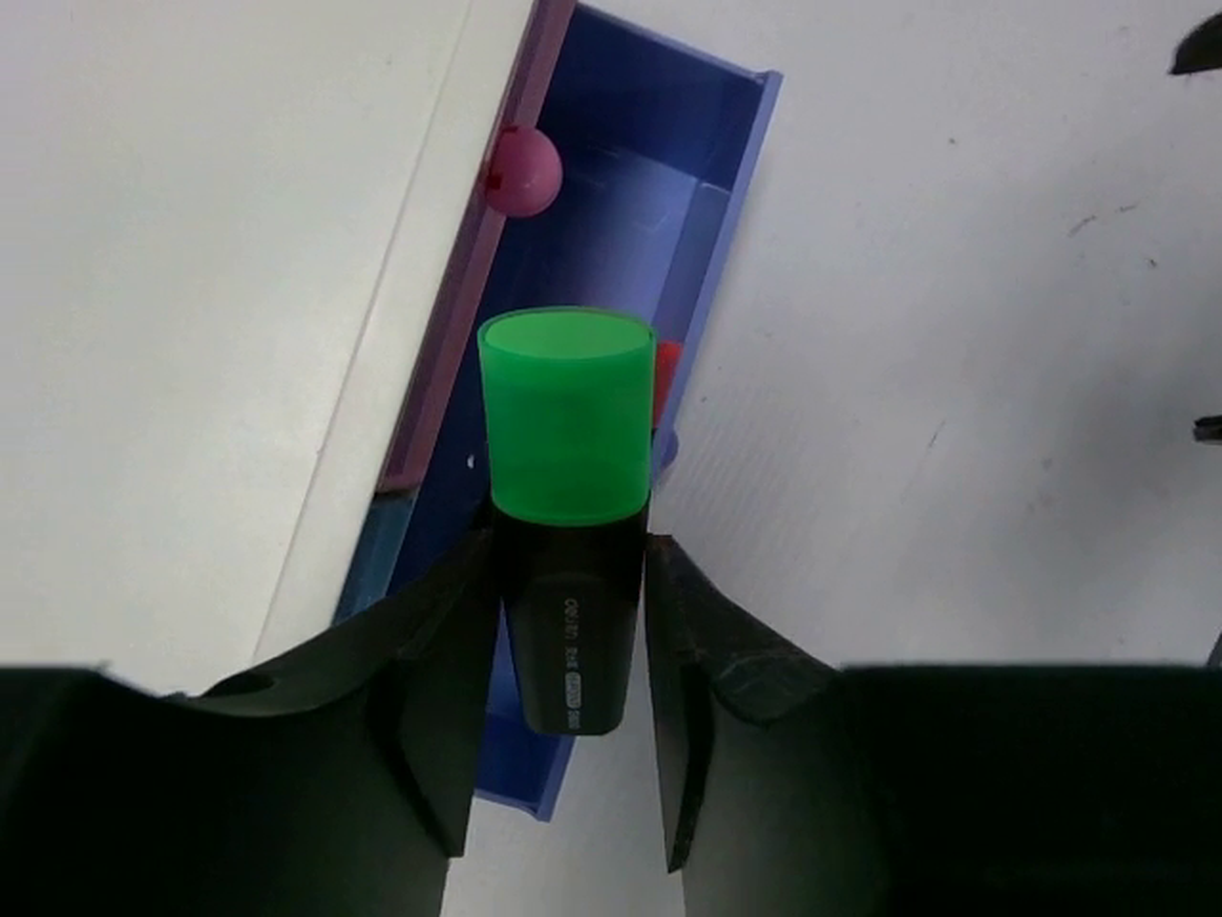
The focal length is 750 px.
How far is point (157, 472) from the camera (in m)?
0.117
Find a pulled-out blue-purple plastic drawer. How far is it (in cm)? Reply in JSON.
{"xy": [655, 125], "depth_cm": 26.6}
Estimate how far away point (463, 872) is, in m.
0.277
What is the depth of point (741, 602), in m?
0.293
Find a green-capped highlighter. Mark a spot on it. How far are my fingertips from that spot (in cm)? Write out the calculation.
Where the fingertips would meet: pixel (569, 550), depth ≈ 14.9 cm
Green-capped highlighter: pixel (566, 371), depth ≈ 11.0 cm
Forward = object depth - fingertip depth = 11.0 - 14.9 = -3.9 cm
Right of the fingertips ≈ 0.1 cm
Down from the fingertips ≈ -3.1 cm
Straight-line distance = √(forward² + right² + down²) = √((-3.9)² + 0.1² + (-3.1)²) = 5.0 cm
